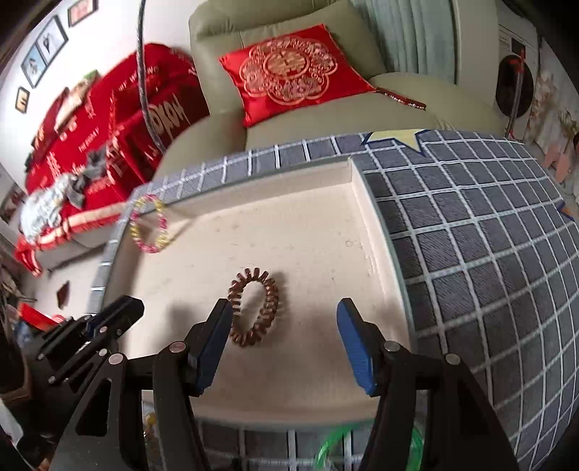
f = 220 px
> Camera distance of the brown spiral coil at (255, 308)?
A: 7 inches
B: 12 inches
A
> depth check: the point at (353, 308) vs the checked tabletop at (470, 236), which is farther
A: the point at (353, 308)
B: the checked tabletop at (470, 236)
B
> is the camera less than 10 inches away from the point at (227, 358)
A: No
B: Yes
B
> The point at (468, 196) or the point at (202, 125), farther from camera?
A: the point at (202, 125)
B: the point at (468, 196)
A
> Check: the cream tray at (308, 225) nearer than 10 inches to camera?
A: Yes
B: No
A
> What's the range from the camera to the point at (404, 201)?
A: 1 inch
B: 2 inches
C: 4 inches
D: 8 inches
D
